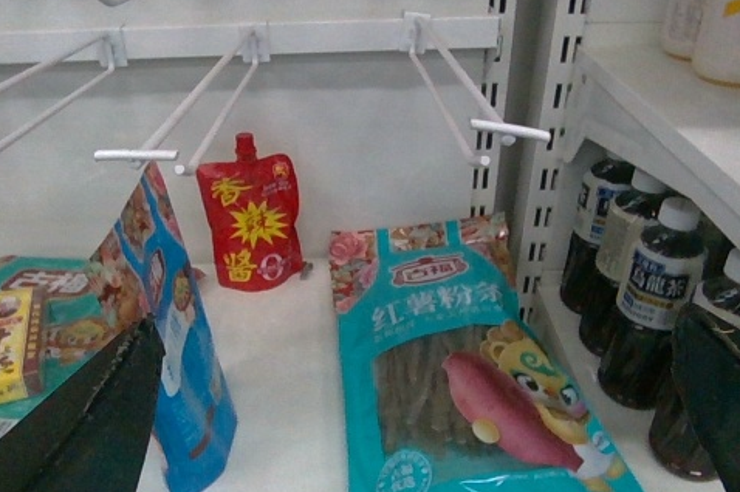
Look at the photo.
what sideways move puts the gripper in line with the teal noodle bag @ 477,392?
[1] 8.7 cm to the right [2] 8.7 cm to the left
1
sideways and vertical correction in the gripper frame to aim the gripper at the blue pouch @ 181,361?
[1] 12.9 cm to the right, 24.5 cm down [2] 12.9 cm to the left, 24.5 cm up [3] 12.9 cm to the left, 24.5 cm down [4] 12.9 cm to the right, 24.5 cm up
3
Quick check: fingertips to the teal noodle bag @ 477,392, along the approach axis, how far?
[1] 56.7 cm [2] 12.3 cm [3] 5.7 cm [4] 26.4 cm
4
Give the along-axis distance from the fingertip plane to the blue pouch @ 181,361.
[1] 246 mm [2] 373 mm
1
